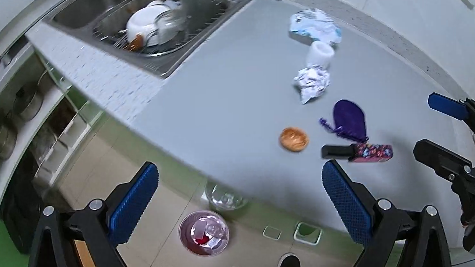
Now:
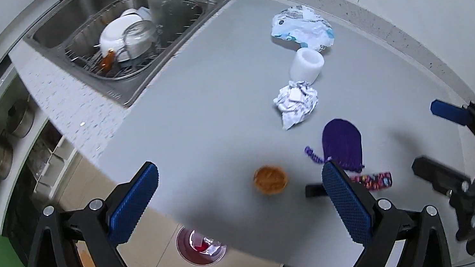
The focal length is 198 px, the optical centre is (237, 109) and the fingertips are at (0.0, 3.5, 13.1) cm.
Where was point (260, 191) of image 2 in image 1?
[286, 145]
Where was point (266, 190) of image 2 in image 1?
[292, 145]
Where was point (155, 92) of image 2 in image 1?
[190, 68]
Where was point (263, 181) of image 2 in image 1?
[288, 139]
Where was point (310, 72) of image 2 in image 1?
[323, 60]
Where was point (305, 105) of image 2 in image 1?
[321, 82]
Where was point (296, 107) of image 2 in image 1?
[313, 83]
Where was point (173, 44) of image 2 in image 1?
[203, 31]
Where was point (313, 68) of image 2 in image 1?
[325, 57]
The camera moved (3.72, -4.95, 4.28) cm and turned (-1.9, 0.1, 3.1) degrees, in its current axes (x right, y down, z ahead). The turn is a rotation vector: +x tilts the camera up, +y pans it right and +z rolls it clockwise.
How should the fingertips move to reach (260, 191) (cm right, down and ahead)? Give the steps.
In image 1: (286, 145)
Lens distortion: small
Without the rotation = (286, 145) rotated by (1.9, -0.1, -3.1) degrees = (287, 136)
Shift in y = 136 - 191 = -55 px
Pixels from centre = 136 - 109 = 27 px
Depth = (focal length * move down - pixels from centre * move ahead) / shift = (198 * (-4.95) - 27 * 4.28) / (-55) = (-980.1 - 115.56) / (-55) = -1095.66 / (-55) = 19.9 cm
Right of the camera: about 2.4 cm
Down from the camera: about 8.8 cm
Offset = (right, down, depth) - fingertips = (2.4, 8.8, 19.9) - (0.0, 3.5, 13.1) = (2.4, 5.3, 6.8) cm
If I closed now, would that point be between the fingertips? no
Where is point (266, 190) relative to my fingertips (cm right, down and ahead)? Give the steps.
In image 1: (292, 145)
Lens distortion: small
Without the rotation = (292, 145) rotated by (1.9, -0.1, -3.1) degrees = (293, 135)
Shift in y = 135 - 190 = -55 px
Pixels from centre = 135 - 109 = 26 px
Depth = (focal length * move down - pixels from centre * move ahead) / shift = (198 * (-4.95) - 26 * 4.28) / (-55) = (-980.1 - 111.28) / (-55) = -1091.38 / (-55) = 19.8 cm
Right of the camera: about 3.1 cm
Down from the camera: about 8.7 cm
Offset = (right, down, depth) - fingertips = (3.1, 8.7, 19.8) - (0.0, 3.5, 13.1) = (3.1, 5.2, 6.7) cm
If I closed now, would that point be between the fingertips? no
